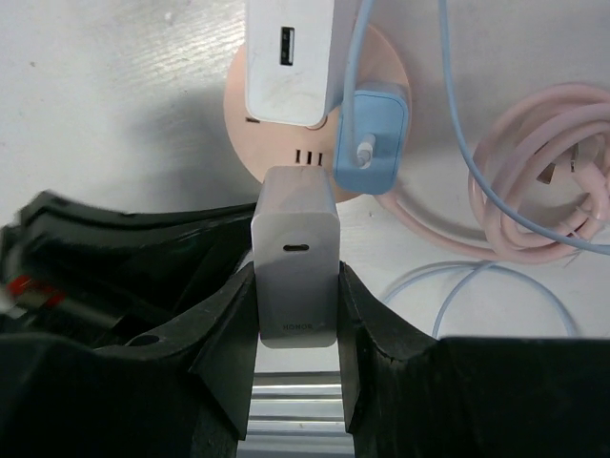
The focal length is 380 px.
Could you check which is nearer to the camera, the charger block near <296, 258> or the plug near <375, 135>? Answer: charger block
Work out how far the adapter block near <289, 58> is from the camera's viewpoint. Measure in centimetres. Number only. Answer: 13.3
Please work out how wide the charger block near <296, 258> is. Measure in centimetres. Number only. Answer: 2.8
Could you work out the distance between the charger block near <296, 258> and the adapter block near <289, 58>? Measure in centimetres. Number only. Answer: 7.1
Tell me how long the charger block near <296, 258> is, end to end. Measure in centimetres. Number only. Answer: 7.5
